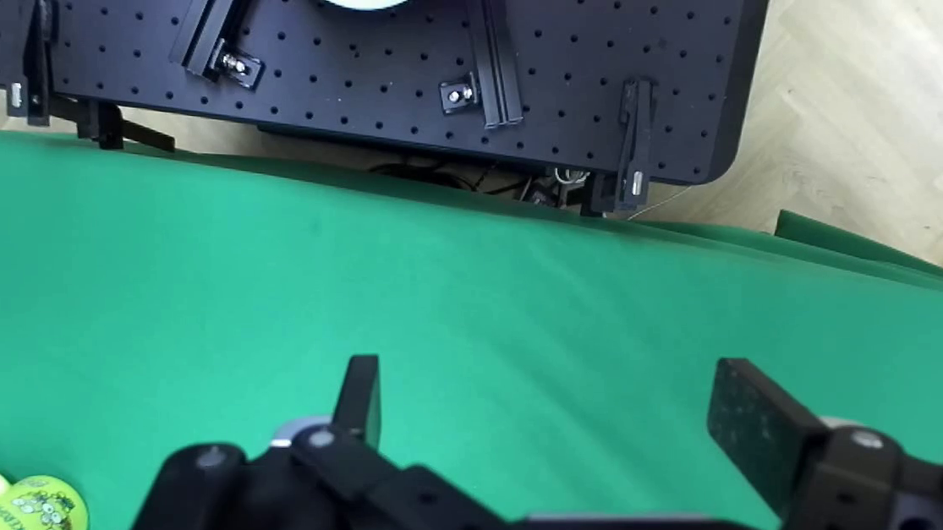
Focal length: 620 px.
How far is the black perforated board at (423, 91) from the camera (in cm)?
52.7
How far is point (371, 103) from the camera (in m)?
0.53
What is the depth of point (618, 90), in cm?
51.5
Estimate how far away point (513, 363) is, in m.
0.56
